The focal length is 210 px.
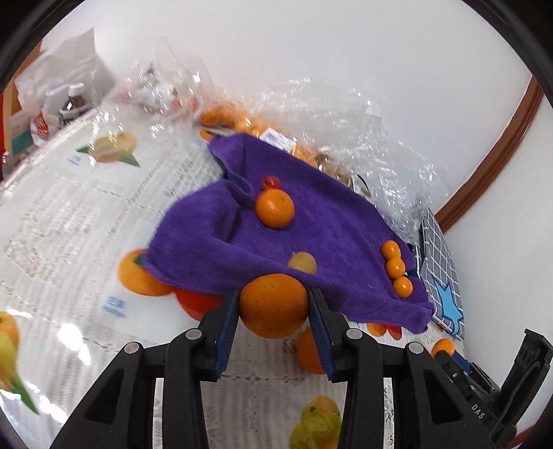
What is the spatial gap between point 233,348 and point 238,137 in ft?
0.789

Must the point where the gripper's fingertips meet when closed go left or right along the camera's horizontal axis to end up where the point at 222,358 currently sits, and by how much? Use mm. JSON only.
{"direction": "left", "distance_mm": 20}

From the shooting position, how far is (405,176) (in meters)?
0.355

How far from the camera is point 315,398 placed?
13.2 cm

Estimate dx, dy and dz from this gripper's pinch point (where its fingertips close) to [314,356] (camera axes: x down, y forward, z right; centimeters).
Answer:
(4.8, 0.2, 2.9)

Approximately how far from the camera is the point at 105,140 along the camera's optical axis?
159 millimetres

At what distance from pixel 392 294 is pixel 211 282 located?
0.250 metres

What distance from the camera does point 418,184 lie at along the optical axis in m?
0.340

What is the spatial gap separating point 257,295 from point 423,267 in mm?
402

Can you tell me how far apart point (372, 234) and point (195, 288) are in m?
0.318

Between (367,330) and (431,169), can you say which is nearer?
(367,330)

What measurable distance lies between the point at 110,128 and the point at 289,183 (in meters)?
0.255

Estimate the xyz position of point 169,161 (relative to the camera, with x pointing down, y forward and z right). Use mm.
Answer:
(-91, 214, -120)

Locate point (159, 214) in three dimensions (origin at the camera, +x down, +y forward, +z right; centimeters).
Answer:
(-2.2, 16.7, -9.9)

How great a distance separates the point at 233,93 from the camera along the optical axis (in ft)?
1.184

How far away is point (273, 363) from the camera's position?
138 millimetres

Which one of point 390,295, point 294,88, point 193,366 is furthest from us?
point 294,88

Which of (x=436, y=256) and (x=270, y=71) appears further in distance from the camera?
(x=436, y=256)

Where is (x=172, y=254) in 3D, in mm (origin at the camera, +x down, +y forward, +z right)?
(10, 132, -68)

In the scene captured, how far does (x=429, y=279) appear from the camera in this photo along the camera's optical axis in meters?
0.358

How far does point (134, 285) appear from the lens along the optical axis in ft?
0.394

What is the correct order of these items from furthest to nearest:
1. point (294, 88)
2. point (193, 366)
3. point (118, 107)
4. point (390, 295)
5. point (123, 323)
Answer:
point (294, 88) → point (390, 295) → point (118, 107) → point (123, 323) → point (193, 366)

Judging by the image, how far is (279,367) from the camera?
0.456ft

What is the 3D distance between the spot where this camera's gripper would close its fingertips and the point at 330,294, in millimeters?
63

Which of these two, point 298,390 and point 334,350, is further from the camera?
point 298,390

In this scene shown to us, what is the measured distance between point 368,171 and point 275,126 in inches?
7.78

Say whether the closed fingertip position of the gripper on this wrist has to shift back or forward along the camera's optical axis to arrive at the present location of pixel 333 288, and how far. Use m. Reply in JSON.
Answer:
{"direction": "forward", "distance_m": 0.037}
